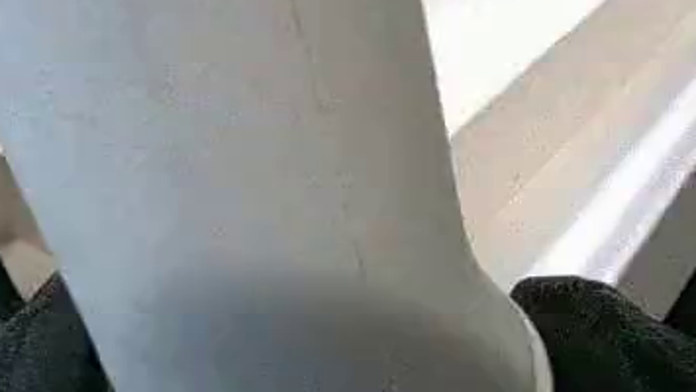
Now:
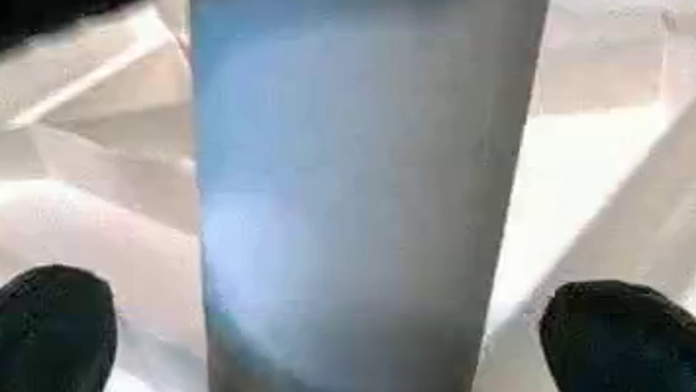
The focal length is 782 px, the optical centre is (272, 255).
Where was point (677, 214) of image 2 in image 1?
[643, 52]
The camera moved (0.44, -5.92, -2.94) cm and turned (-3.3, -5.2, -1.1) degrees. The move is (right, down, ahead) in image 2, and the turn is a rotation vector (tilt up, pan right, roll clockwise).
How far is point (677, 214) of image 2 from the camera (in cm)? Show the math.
In image 1: (643, 52)
Lens distortion: small
With the camera's turn undone = (643, 52) rotated by (3.3, 5.2, 1.1) degrees = (746, 0)
Disparity in y = 0 - 214 = -214 px
Pixels from centre = 0 - 255 = -255 px
Depth = (focal length * move down - pixels from centre * move ahead) / disparity = (782 * (-5.92) - (-255) * (-2.94)) / (-214) = (-4629.44 - 749.7) / (-214) = -5379.14 / (-214) = 25.1 cm
